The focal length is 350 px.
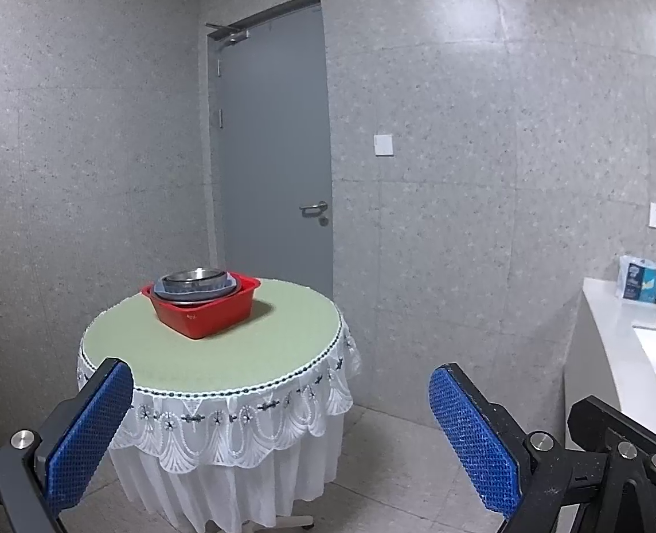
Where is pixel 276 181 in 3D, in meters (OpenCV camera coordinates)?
(-0.266, -0.448, 1.824)

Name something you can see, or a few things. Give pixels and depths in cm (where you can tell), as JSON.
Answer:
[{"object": "metal bowl", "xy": [195, 278]}, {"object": "red plastic tub", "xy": [204, 312]}, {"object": "round table", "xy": [278, 337], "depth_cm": 63.7}]

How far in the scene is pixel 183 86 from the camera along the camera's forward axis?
1.818 metres

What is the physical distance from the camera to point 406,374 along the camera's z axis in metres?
1.604

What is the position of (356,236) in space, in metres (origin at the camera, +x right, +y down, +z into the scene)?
(0.131, -0.136, 1.613)

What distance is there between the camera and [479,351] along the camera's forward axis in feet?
4.541

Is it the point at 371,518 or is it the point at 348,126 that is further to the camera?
the point at 348,126

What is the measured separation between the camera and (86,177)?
143.4 cm

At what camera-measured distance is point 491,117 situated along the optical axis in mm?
1151

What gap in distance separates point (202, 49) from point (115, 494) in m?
2.497

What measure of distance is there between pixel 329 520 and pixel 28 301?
1.664 meters

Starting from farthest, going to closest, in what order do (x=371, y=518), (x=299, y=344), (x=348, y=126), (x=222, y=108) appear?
(x=222, y=108) > (x=348, y=126) > (x=371, y=518) > (x=299, y=344)

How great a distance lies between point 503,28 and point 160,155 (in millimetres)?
1848

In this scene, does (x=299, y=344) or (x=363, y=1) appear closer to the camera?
(x=299, y=344)

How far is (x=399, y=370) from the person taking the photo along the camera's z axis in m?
1.622

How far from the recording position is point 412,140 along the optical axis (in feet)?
4.441

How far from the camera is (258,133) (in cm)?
181.4

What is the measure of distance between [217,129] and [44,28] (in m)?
1.242
